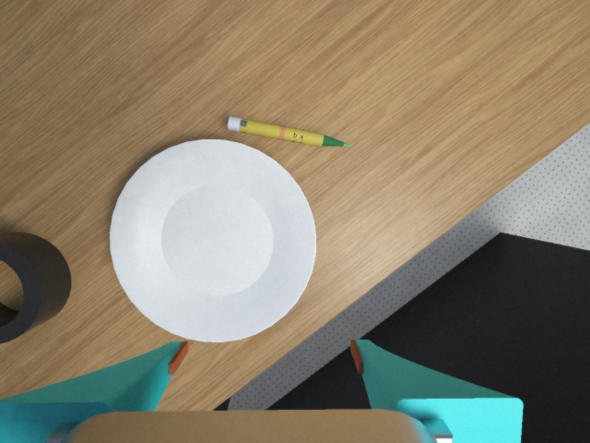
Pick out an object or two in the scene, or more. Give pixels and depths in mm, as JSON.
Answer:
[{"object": "plate", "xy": [213, 240], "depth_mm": 378}, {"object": "marker", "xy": [282, 133], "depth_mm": 358}]

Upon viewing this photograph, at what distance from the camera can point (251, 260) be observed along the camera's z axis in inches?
15.04

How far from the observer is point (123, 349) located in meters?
0.393

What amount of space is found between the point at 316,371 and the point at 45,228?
2.889 feet

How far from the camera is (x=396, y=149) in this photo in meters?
0.377

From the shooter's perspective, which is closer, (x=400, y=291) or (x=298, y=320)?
(x=298, y=320)

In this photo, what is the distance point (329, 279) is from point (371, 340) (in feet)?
2.238

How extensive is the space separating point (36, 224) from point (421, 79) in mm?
466

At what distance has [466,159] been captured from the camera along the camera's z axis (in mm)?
381

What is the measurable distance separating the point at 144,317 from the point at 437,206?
0.369 metres

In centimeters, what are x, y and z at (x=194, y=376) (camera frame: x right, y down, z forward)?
(-12.1, 18.7, 39.8)

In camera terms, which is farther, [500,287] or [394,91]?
[500,287]

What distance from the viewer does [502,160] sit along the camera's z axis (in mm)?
382

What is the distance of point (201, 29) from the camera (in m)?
0.359

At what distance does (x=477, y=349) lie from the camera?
68.9 centimetres

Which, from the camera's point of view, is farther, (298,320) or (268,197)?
(298,320)

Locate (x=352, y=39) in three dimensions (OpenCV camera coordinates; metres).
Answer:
(0.064, -0.201, 0.364)

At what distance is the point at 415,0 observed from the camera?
36.2 cm
